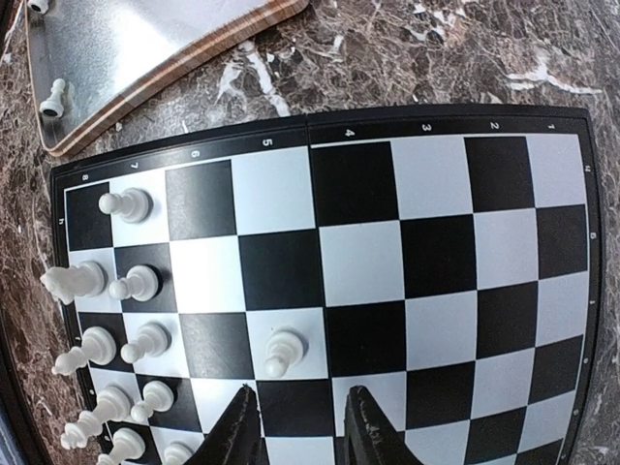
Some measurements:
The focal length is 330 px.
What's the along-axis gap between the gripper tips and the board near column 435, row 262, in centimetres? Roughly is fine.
approximately 5 cm
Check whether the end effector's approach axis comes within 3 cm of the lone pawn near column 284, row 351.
yes
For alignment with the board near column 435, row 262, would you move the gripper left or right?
right
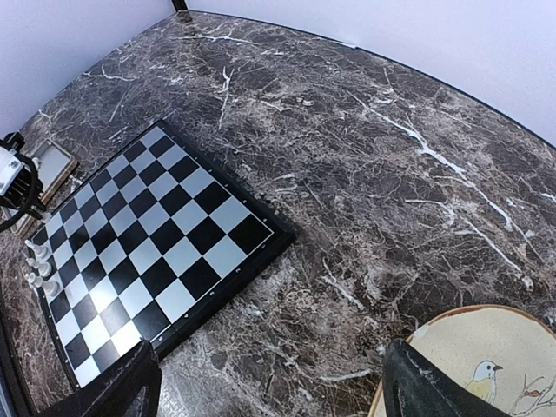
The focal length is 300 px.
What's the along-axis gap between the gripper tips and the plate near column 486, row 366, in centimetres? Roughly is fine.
approximately 4 cm
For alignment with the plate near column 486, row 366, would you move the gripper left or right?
right
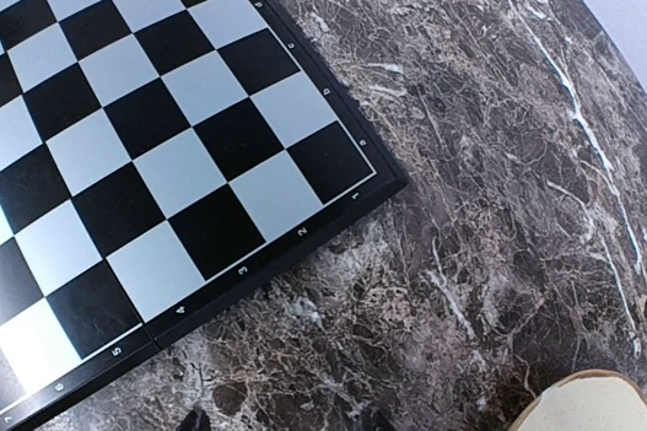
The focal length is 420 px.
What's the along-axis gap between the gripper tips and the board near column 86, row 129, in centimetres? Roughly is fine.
approximately 12 cm
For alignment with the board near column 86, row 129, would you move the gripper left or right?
left
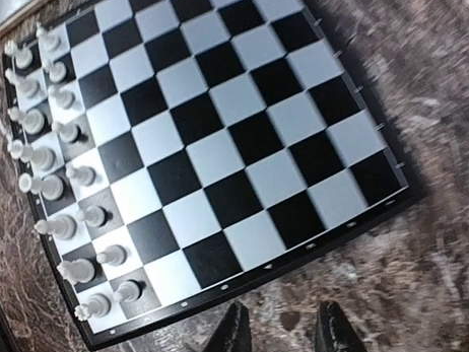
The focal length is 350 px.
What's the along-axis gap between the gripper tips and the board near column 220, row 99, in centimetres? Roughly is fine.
approximately 17 cm
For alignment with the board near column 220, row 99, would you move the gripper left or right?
left
